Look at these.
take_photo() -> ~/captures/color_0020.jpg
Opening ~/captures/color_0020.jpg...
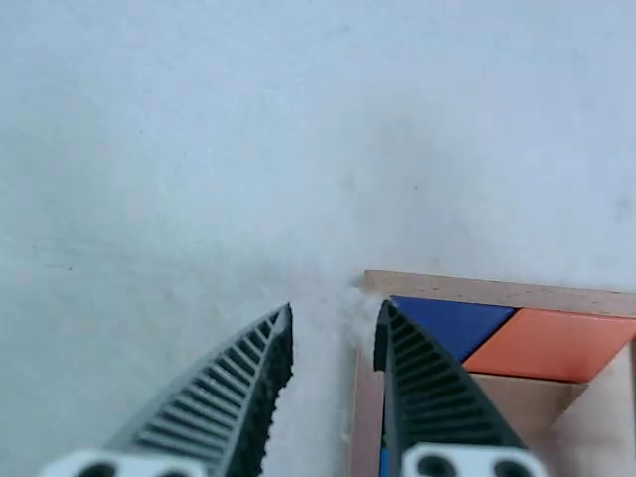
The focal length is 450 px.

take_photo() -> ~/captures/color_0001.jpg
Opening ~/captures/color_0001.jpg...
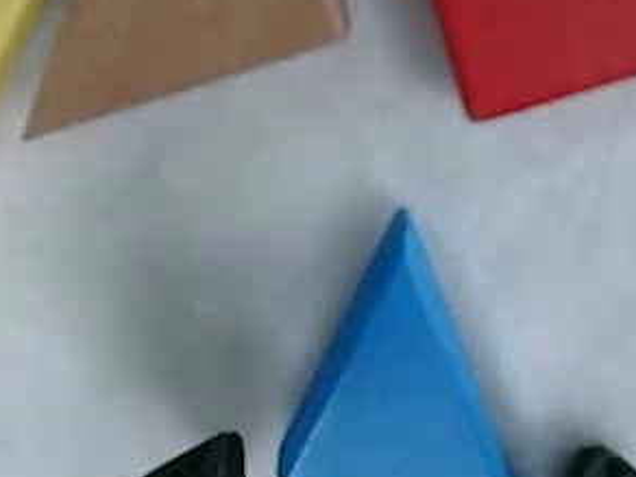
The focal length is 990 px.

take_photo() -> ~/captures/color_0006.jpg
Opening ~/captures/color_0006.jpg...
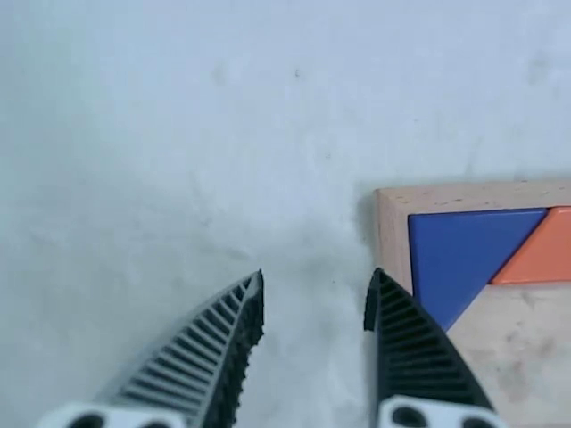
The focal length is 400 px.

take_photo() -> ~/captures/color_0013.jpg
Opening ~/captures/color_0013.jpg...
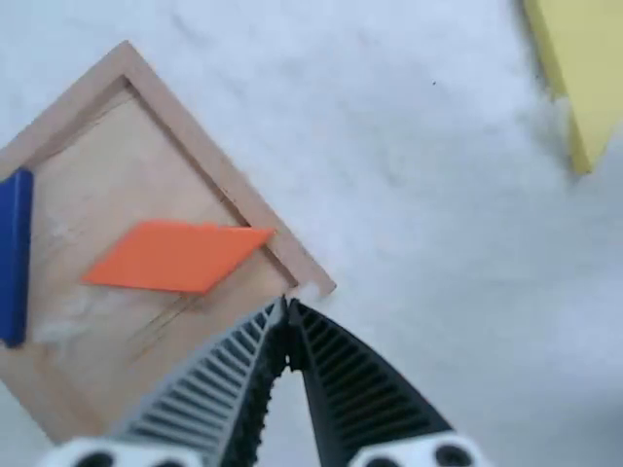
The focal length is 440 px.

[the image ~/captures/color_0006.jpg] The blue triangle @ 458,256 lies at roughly 5.1 inches from the camera.
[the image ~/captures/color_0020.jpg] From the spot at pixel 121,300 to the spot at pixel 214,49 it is 4.1 inches.
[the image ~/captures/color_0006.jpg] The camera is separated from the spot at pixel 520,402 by 5.4 inches.
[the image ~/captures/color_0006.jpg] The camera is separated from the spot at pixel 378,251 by 5.3 inches.
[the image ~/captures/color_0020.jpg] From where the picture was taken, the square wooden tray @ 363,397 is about 6.1 inches away.
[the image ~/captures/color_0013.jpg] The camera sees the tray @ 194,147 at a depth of 6.3 inches.
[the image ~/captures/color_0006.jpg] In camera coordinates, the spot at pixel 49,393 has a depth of 5.3 inches.
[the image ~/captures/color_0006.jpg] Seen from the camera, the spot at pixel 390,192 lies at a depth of 5.3 inches.
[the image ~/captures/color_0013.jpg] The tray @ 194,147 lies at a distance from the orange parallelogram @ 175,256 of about 1.6 inches.
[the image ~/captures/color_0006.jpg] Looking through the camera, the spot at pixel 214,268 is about 5.4 inches away.
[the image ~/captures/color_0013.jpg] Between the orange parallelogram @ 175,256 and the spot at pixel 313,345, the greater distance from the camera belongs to the orange parallelogram @ 175,256.
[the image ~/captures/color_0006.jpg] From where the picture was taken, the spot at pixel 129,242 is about 5.4 inches away.
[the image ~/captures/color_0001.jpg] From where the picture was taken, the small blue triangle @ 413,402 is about 4.7 inches away.
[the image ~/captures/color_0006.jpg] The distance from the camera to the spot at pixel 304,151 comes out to 5.5 inches.
